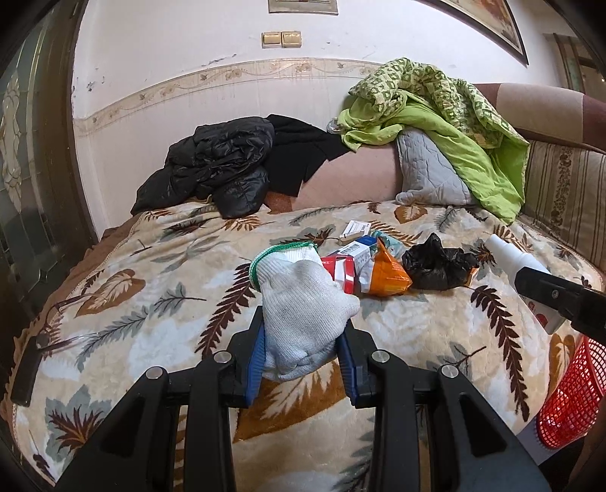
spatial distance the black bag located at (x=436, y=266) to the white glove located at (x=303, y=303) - 275 mm
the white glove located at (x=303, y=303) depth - 99 mm
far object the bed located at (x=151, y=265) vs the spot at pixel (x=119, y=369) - the bed located at (x=151, y=265)
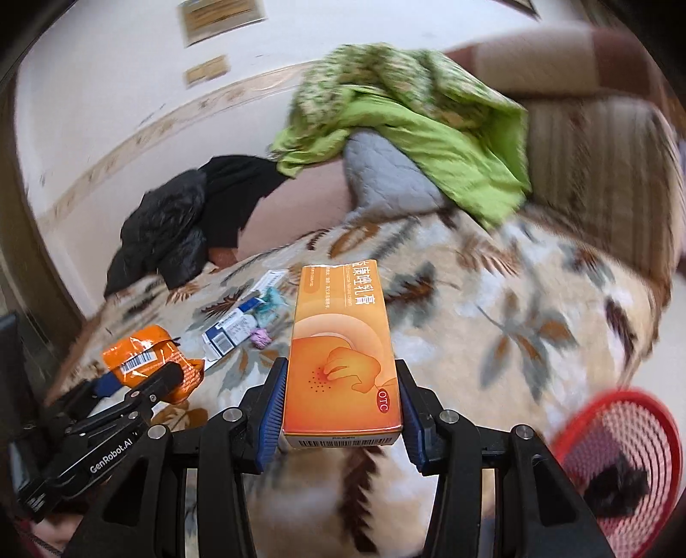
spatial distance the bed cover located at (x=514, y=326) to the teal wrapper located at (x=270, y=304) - 350 mm
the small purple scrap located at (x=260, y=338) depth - 369 mm
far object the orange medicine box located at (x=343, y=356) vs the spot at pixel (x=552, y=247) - the spot at pixel (x=552, y=247)
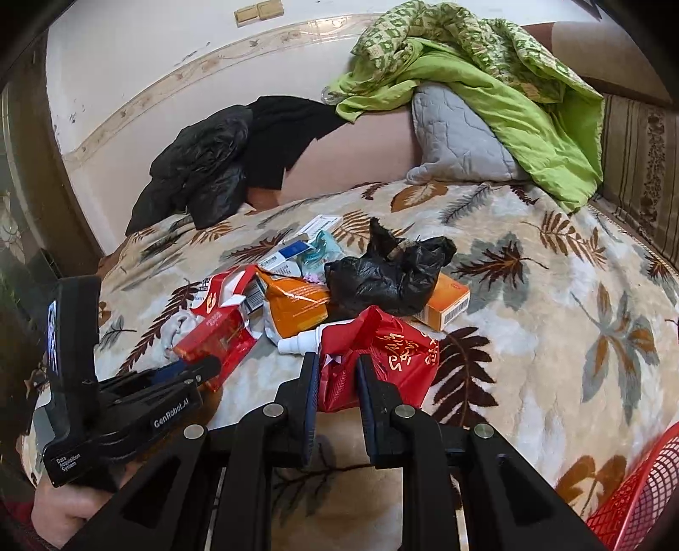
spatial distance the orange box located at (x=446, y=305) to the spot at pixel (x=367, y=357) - 134 mm
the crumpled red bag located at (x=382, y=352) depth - 125 mm
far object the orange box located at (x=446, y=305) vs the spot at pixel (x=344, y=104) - the spot at pixel (x=344, y=104)
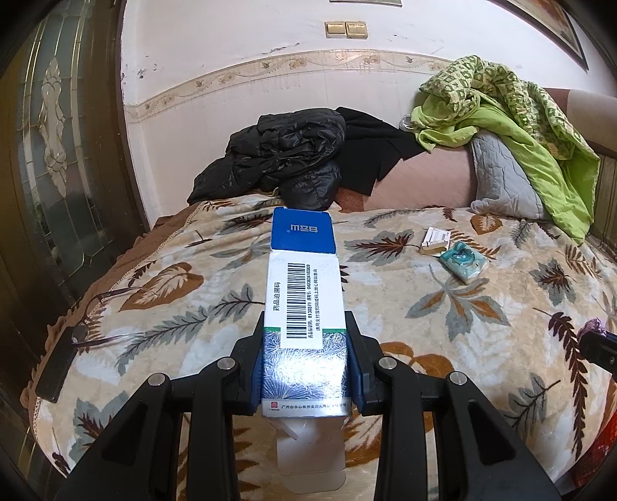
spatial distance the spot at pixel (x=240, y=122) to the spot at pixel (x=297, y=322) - 978 mm
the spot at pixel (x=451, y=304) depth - 276 mm
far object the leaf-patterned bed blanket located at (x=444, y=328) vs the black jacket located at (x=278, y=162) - the black jacket
